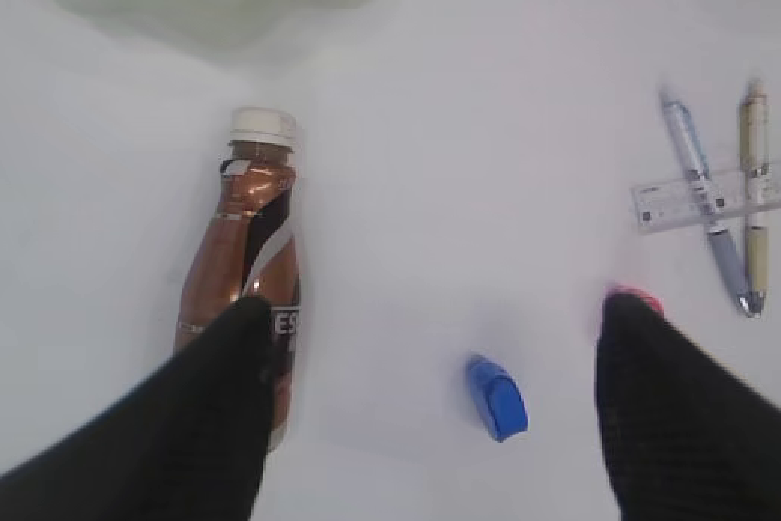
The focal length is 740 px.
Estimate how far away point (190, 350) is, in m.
0.099
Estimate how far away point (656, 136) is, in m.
0.457
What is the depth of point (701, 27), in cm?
47.2
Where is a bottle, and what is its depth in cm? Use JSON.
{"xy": [247, 252], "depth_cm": 34.9}
